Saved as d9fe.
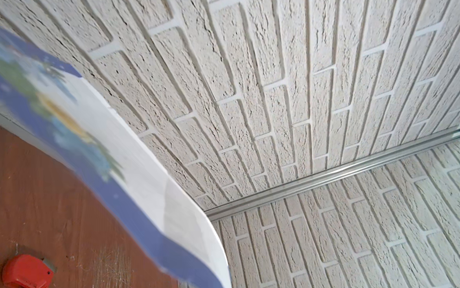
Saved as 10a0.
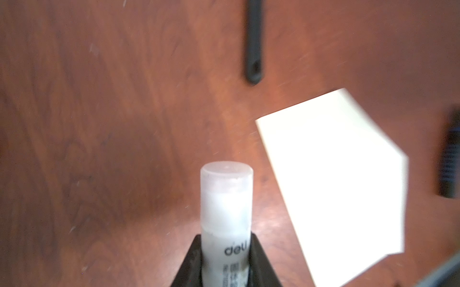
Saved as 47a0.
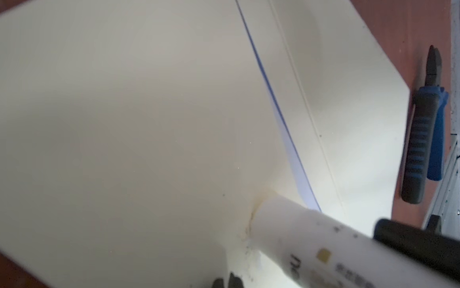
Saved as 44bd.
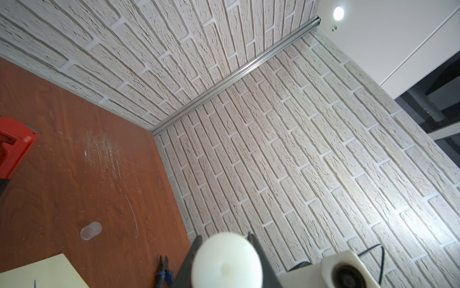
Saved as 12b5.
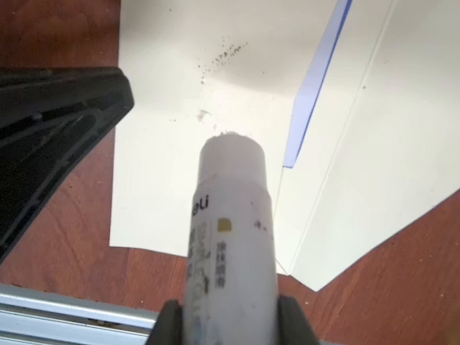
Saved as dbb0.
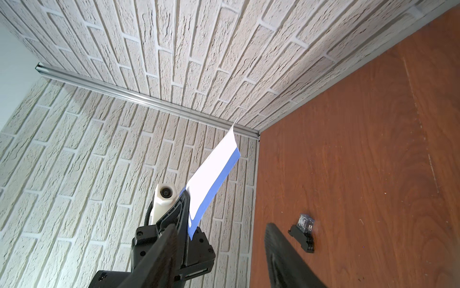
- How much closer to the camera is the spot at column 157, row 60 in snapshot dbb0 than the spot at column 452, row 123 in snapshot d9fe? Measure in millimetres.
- 239 mm.
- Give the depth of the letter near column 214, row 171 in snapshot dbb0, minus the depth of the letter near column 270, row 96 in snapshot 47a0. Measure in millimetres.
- 51 mm.
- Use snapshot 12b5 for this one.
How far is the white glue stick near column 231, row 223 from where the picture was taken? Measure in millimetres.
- Approximately 101 mm.
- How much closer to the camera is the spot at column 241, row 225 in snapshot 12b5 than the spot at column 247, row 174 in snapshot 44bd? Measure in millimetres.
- 599 mm.
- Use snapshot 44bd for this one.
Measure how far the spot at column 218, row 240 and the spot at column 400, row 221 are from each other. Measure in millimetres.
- Approximately 774 mm.
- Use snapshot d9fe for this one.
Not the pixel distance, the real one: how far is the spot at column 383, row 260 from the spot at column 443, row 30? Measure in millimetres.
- Approximately 520 mm.
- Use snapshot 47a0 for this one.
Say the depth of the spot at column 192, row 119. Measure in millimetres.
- Approximately 84 mm.
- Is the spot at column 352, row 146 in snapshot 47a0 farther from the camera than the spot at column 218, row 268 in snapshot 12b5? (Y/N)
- Y.
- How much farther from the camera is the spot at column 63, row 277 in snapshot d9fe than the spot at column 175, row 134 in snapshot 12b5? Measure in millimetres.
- 233 mm.
